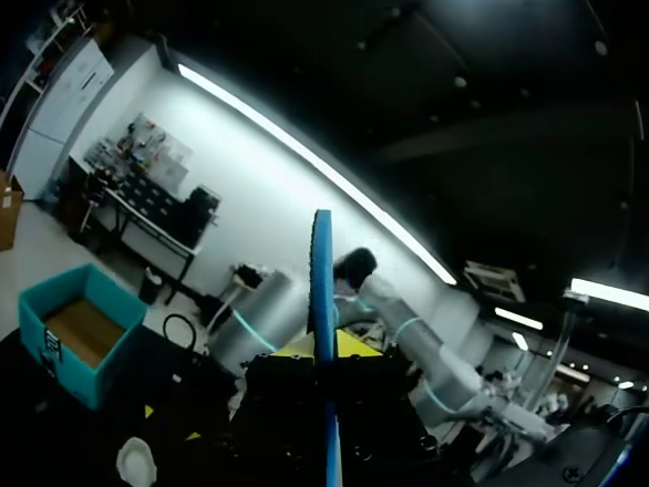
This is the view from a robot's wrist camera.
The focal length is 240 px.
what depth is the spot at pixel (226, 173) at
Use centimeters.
279 cm

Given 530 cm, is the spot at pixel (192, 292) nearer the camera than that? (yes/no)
Yes

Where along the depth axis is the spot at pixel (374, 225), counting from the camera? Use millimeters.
3791 mm

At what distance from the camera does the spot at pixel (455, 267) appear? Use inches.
157 in

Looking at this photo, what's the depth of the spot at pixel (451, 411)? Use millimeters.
357 mm

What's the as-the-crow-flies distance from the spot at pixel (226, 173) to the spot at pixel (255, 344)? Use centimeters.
296 cm

